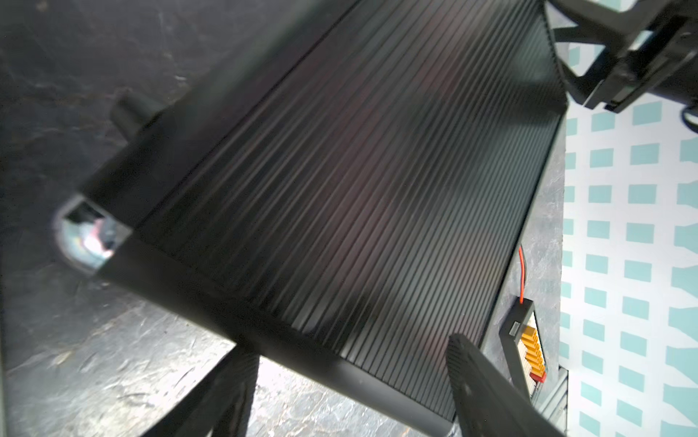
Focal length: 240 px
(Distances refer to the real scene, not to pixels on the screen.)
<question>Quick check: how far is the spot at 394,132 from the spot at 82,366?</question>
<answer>Roughly 164 mm in a straight line.</answer>
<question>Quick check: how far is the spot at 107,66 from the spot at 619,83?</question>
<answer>Roughly 323 mm in a straight line.</answer>
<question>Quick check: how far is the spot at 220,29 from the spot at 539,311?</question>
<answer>Roughly 522 mm in a straight line.</answer>
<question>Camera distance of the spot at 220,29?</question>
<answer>123 mm.</answer>
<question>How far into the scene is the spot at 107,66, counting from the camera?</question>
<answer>101 mm or so.</answer>
